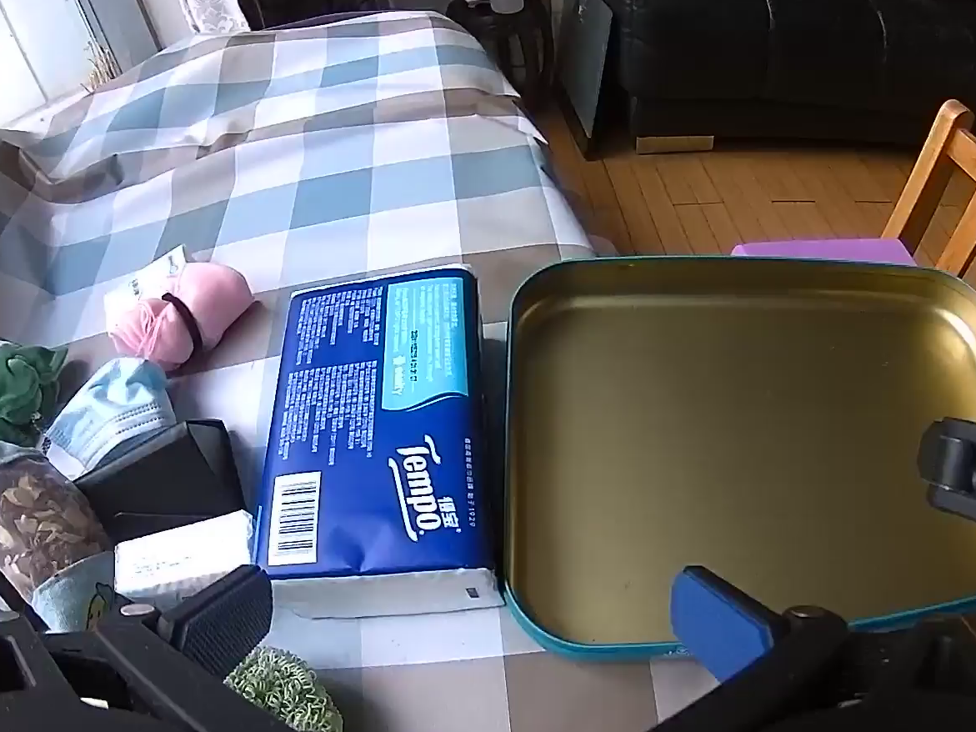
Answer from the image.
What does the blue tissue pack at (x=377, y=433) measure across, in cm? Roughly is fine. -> 9 cm or so.
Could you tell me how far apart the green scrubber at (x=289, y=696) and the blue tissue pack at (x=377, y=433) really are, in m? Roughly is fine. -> Roughly 0.11 m in a straight line.
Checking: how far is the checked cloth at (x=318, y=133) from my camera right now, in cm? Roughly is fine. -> 47 cm from the camera.
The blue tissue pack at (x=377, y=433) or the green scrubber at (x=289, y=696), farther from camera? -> The blue tissue pack.
